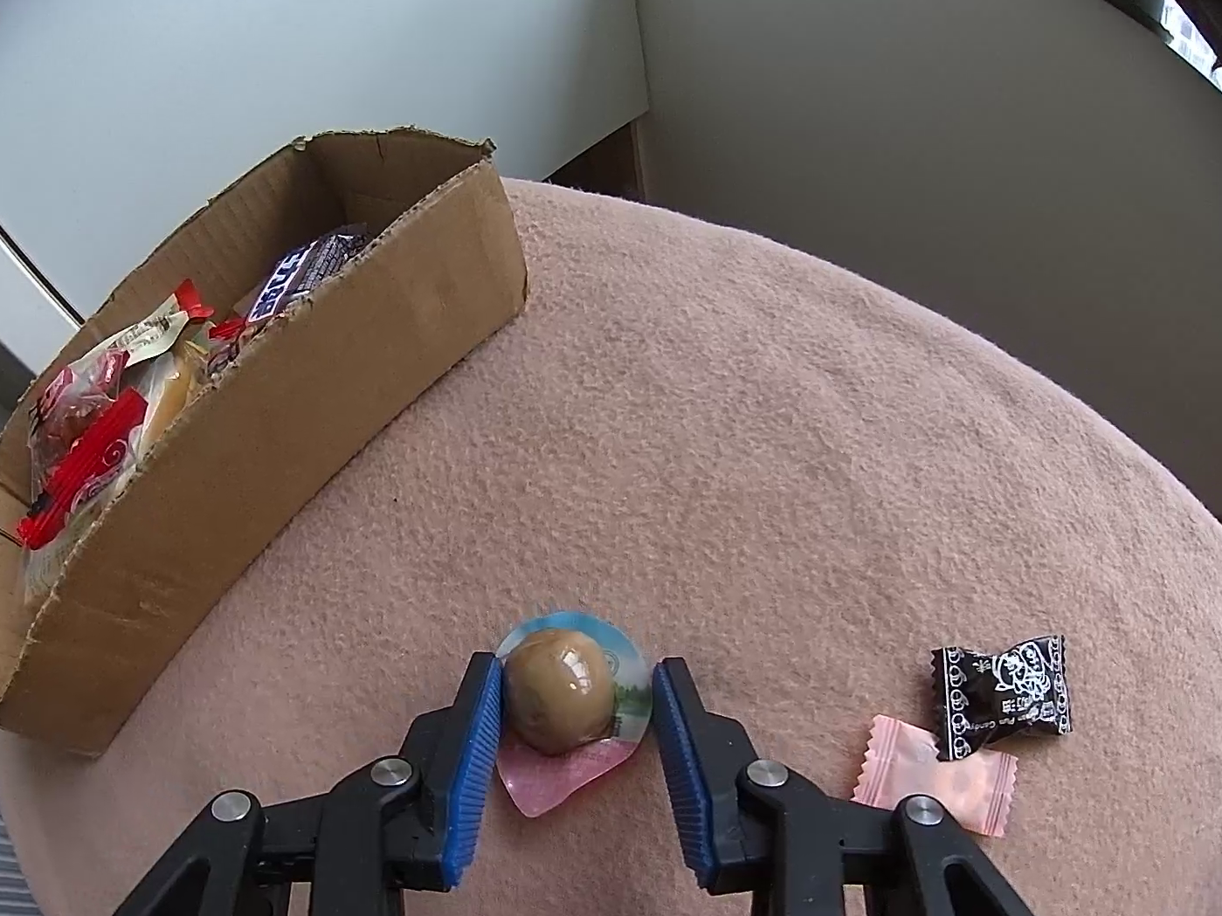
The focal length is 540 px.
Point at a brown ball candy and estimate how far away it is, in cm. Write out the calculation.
Position in the image: (561, 690)
Edges: (504, 692), (614, 692)
Apparent size = 614 - 504 = 110 px
Actual size ≈ 2.4 cm
Distance = focal length · actual size / apparent size = 540 · 2.4 / 110 = 11.8 cm
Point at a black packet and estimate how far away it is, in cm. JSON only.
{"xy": [993, 698], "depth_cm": 9.5}
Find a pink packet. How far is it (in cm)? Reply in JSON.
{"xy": [973, 788], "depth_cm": 9.1}
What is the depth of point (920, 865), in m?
0.052
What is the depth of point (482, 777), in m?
0.090
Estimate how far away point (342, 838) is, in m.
0.061
